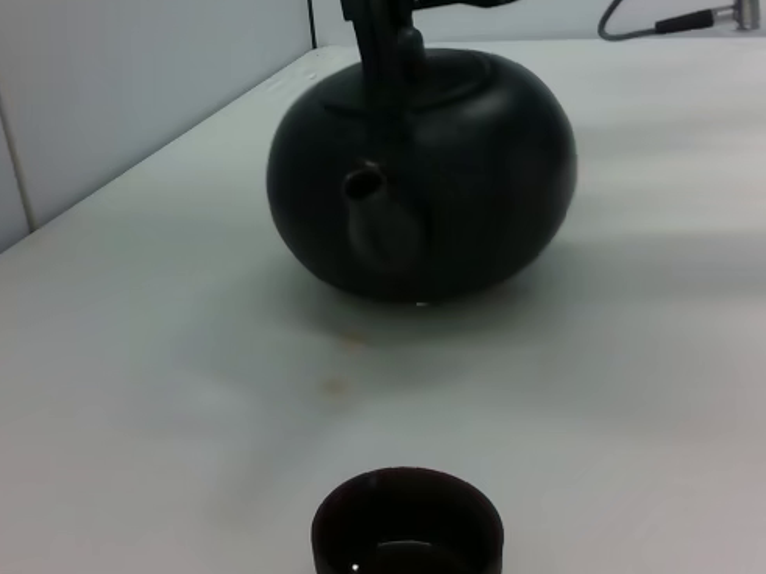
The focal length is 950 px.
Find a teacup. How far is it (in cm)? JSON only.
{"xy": [409, 537], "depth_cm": 28.2}
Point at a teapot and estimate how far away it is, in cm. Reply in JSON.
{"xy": [423, 173], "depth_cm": 36.2}
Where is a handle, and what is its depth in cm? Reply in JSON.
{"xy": [378, 11], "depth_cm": 36.3}
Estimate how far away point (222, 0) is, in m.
0.723
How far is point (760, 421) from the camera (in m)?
0.317
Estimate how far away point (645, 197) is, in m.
0.485
